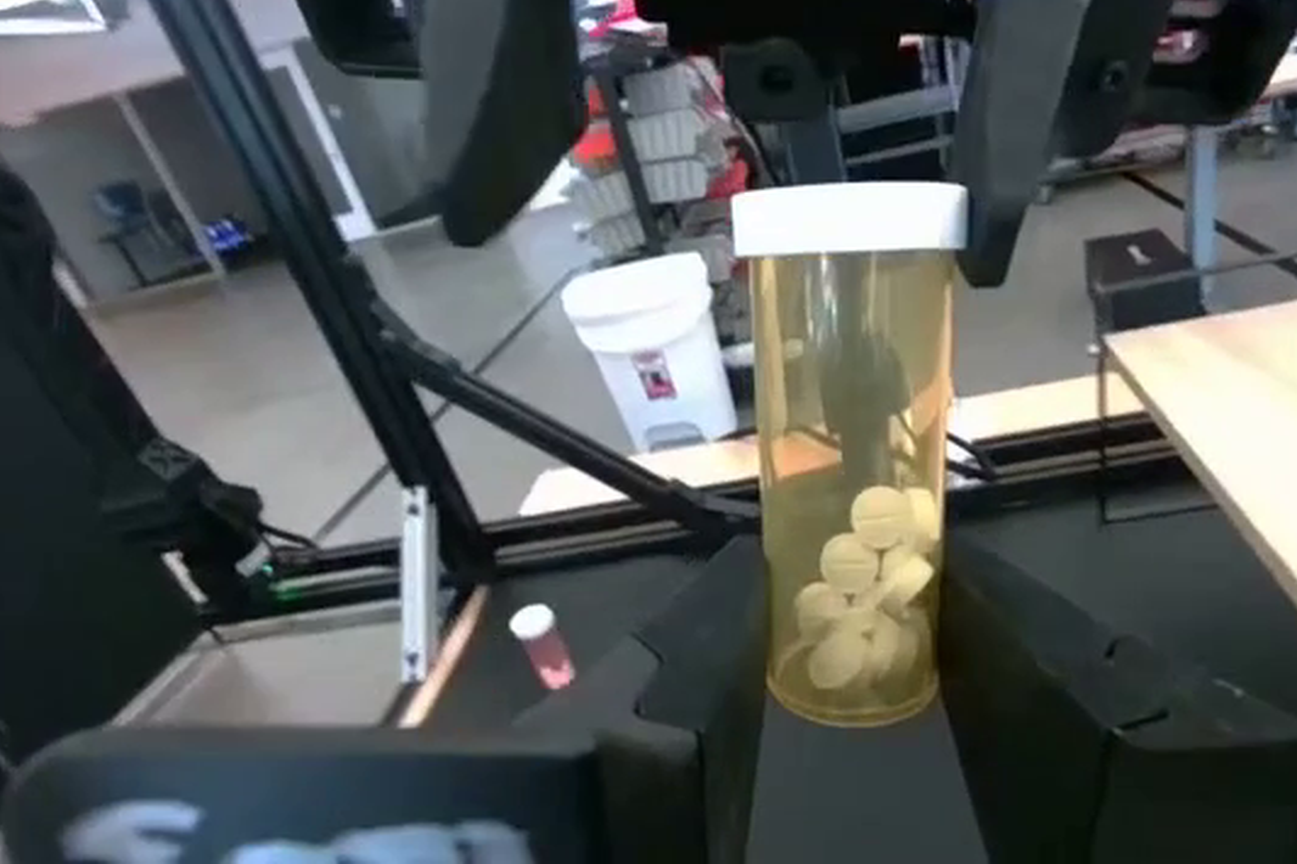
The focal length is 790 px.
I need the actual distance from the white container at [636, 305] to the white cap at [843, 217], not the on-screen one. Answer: 2.33 m.
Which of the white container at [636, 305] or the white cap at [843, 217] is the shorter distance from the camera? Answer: The white cap.
